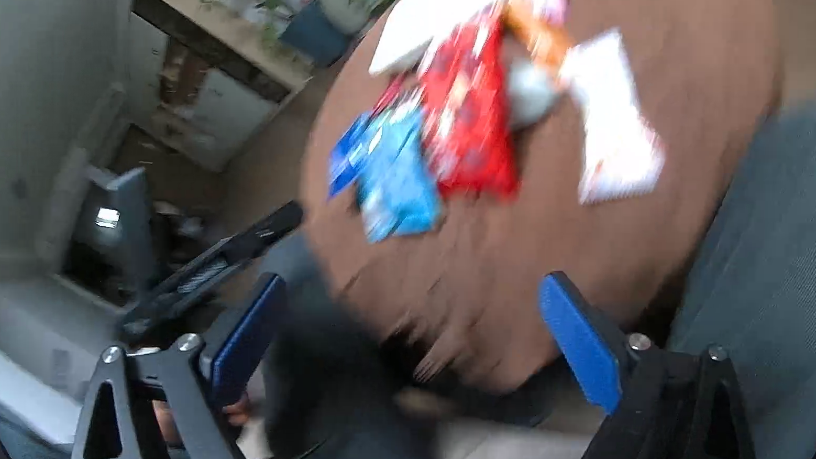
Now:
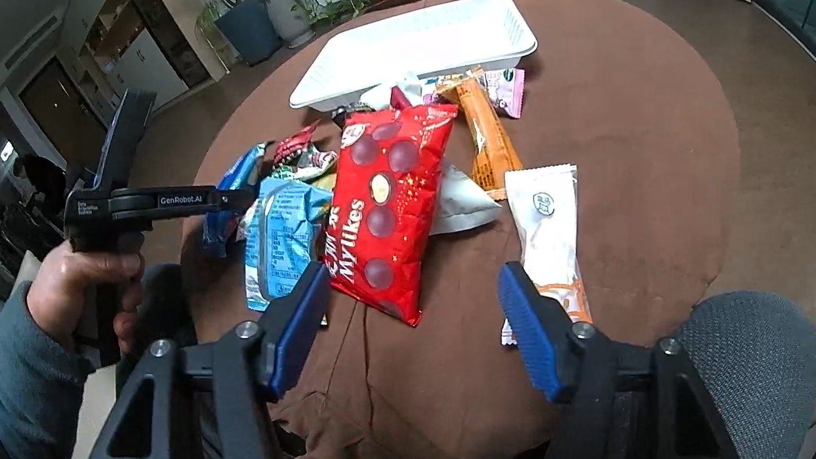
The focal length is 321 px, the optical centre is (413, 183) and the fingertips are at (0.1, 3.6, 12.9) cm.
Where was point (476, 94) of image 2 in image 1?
[522, 11]
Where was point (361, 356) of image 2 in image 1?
[476, 233]
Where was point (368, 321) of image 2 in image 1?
[478, 203]
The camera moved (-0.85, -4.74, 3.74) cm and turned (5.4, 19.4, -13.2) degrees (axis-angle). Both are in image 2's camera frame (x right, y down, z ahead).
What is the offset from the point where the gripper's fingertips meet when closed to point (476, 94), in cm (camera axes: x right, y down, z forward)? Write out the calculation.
In image 1: (522, 11)
Lens distortion: too large to triangulate
Depth by eye ≈ 23.6 cm
Right of the camera ≈ 4.9 cm
Down from the camera ≈ -6.9 cm
From the fingertips = (right, down, depth) - fingertips = (4.9, -6.9, 23.6) - (0.1, 3.6, 12.9) = (4.8, -10.5, 10.7) cm
Is that point where the fingertips would close? no
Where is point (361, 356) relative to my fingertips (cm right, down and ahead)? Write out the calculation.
In image 1: (476, 233)
Lens distortion: too large to triangulate
Depth by eye ≈ 16.7 cm
Right of the camera ≈ -3.1 cm
Down from the camera ≈ 10.1 cm
From the fingertips = (right, down, depth) - fingertips = (-3.1, 10.1, 16.7) - (0.1, 3.6, 12.9) = (-3.2, 6.5, 3.8) cm
Is that point where the fingertips would close? no
